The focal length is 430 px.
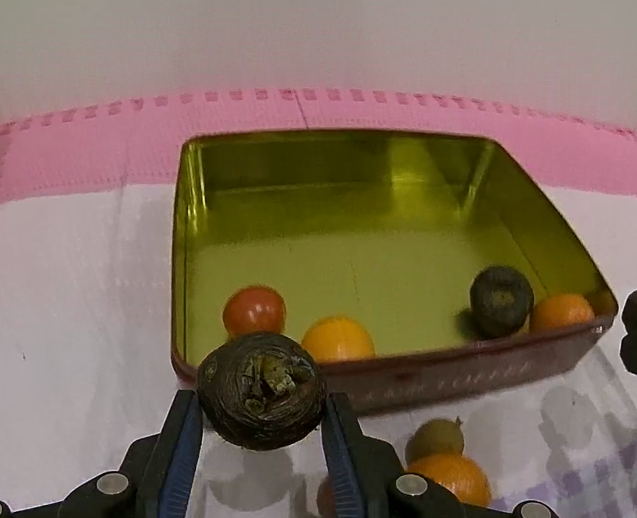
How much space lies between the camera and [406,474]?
8.0cm

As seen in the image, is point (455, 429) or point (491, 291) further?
point (491, 291)

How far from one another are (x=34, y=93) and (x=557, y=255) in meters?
0.502

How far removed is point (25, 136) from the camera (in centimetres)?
34.7

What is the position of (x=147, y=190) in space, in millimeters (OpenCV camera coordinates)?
(-125, -52, 294)

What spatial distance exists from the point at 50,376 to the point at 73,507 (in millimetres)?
156

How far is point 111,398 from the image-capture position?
0.181 metres

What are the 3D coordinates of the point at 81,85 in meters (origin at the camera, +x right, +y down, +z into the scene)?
(-0.241, -0.190, 0.370)

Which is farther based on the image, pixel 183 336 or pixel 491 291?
pixel 491 291

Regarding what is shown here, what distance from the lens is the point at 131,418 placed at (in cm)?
17.6

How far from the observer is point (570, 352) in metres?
0.200

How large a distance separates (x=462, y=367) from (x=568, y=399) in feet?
0.309

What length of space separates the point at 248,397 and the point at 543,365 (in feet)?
0.563

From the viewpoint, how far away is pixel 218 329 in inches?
8.58

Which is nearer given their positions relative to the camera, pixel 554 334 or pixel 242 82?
pixel 554 334

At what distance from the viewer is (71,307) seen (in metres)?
0.215

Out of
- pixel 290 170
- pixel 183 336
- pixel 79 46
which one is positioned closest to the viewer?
pixel 183 336

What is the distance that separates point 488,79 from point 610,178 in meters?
0.185

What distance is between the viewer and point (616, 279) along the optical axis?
28.5 cm

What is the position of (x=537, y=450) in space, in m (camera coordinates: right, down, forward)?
(0.119, 0.096, 0.185)

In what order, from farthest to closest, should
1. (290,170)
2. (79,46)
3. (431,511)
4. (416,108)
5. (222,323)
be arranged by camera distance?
(416,108) > (79,46) > (290,170) > (222,323) > (431,511)

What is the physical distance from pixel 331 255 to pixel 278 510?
0.155 m

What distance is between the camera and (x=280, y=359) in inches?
4.49
